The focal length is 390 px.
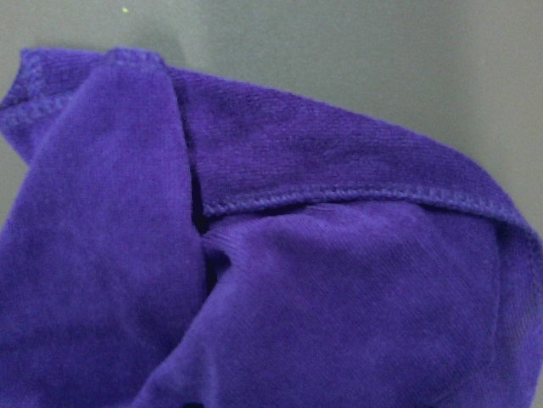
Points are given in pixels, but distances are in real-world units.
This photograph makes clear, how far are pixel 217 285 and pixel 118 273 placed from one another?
33 millimetres

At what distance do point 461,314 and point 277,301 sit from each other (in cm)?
6.2

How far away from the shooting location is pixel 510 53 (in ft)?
0.462

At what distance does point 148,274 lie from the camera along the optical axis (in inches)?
5.02

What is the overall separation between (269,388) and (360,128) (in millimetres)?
90

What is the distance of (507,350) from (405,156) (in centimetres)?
8.1

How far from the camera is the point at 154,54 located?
0.125 meters

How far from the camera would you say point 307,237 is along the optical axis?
0.126 m

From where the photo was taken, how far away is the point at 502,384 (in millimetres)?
143

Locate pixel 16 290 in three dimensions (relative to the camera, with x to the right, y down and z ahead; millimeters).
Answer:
(-90, 31, 138)

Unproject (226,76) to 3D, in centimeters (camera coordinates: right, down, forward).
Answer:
(-1.6, -4.5, 14.0)

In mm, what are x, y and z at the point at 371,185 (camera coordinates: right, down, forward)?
(35, -6, 138)

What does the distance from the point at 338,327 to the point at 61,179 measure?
0.101 meters

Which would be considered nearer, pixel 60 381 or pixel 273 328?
pixel 273 328

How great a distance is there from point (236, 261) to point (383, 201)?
0.055 meters

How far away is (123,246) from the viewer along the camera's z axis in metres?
0.127

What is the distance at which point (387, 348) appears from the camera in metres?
0.129

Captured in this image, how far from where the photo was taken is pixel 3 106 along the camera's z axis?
0.132 m

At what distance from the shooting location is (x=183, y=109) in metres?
0.134
